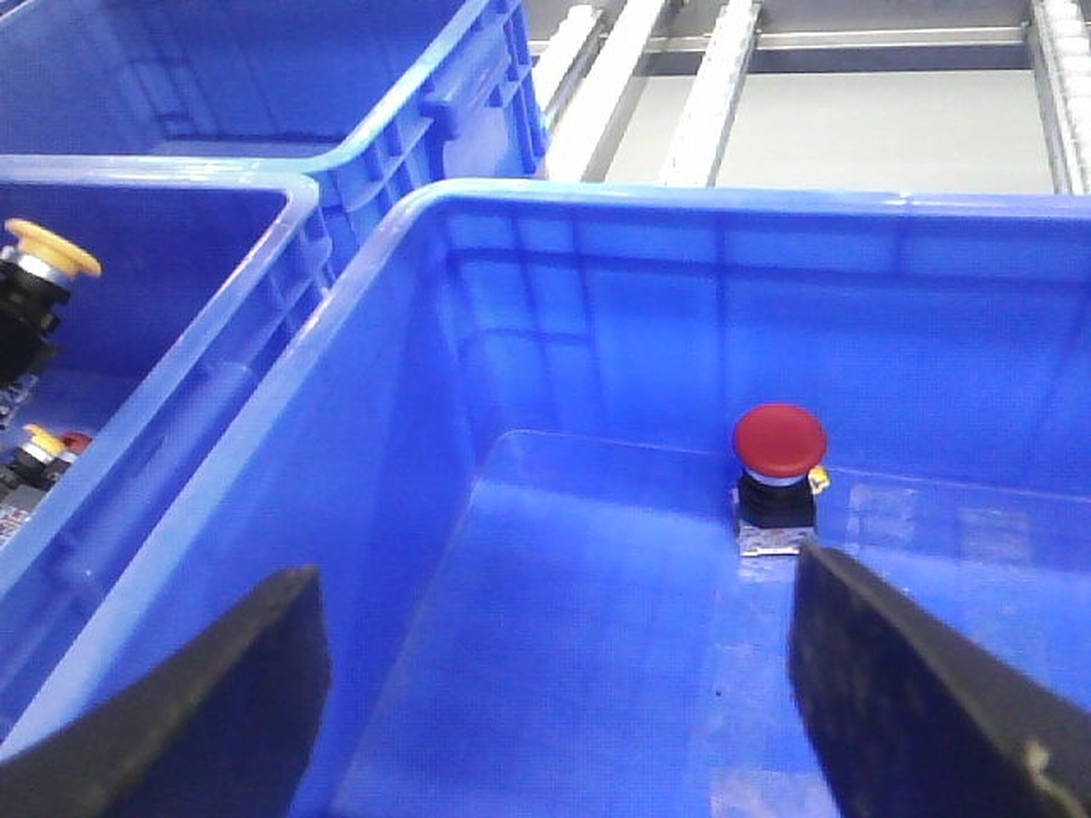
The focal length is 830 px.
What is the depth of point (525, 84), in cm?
63.3
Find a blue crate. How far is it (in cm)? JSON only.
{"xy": [490, 435], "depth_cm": 45.6}
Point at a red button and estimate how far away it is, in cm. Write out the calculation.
Location: (778, 435)
Opposite edges: (733, 440), (825, 440)
Size in the image = 825 − 733 = 92 px
Physical size ≈ 3.7 cm
Distance from the camera = focal length × physical size ÷ size in the image = 830 × 3.7 ÷ 92 = 33.4 cm
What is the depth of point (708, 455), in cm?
43.4
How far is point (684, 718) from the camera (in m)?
0.35
